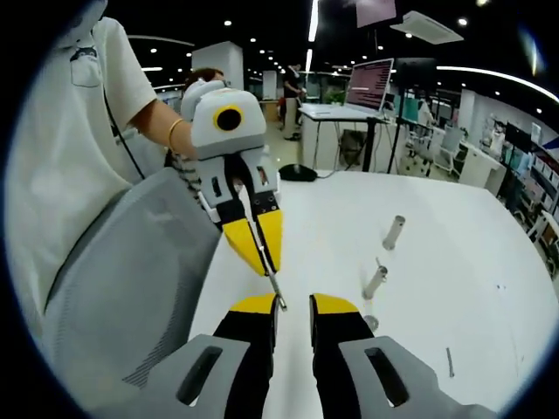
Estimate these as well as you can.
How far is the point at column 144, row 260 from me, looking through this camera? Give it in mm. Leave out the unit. 193
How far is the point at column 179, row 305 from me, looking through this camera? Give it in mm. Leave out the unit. 223
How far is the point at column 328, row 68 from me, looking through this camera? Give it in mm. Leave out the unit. 4179
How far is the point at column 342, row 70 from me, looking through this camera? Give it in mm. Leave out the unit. 4128
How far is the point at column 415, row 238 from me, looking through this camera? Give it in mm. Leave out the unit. 314
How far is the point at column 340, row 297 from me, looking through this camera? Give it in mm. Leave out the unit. 231
